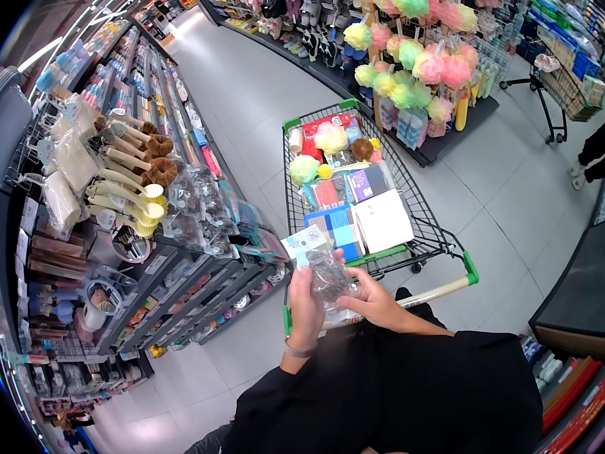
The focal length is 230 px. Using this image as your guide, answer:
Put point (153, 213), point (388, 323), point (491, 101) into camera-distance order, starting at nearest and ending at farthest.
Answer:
1. point (388, 323)
2. point (153, 213)
3. point (491, 101)

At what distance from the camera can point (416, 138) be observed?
123.7 cm

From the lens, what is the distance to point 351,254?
80.8cm

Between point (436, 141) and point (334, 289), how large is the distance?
160.5cm

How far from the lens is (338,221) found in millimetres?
820

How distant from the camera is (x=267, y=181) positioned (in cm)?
200.9

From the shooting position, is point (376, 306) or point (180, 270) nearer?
point (376, 306)

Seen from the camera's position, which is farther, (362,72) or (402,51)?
(362,72)

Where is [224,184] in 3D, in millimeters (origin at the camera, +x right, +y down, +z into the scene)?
(-632, -337, 1788)

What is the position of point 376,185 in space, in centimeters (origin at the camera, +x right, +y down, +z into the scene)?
(27.5, -15.4, 83.2)

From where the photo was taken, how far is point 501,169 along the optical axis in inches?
53.54

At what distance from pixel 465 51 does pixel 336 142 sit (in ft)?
2.335

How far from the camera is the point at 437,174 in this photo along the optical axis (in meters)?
1.519

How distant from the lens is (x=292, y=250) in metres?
0.368

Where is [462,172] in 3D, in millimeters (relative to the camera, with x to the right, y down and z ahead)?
(1230, -422, 1455)

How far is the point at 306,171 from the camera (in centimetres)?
89.6

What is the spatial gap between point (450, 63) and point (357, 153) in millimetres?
566

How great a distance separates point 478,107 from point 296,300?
2.278 m

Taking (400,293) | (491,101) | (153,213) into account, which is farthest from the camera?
(491,101)

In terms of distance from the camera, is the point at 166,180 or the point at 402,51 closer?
the point at 166,180

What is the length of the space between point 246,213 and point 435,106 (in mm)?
1074

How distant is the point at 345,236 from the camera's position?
80.9 cm

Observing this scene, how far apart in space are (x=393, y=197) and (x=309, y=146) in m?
0.437
